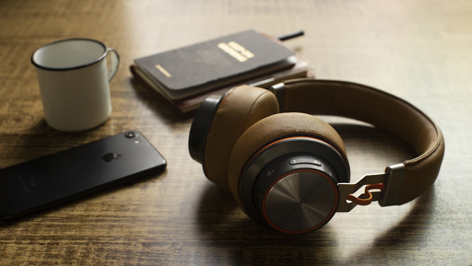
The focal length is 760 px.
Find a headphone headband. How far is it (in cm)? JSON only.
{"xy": [379, 118], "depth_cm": 66.5}
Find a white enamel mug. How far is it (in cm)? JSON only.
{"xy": [75, 82], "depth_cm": 64.4}
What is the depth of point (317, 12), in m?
0.943
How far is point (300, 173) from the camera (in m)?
0.514
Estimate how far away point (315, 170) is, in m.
0.513
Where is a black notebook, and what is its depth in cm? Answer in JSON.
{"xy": [215, 64], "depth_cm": 74.0}
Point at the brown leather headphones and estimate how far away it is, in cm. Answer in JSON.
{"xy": [307, 150], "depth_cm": 52.3}
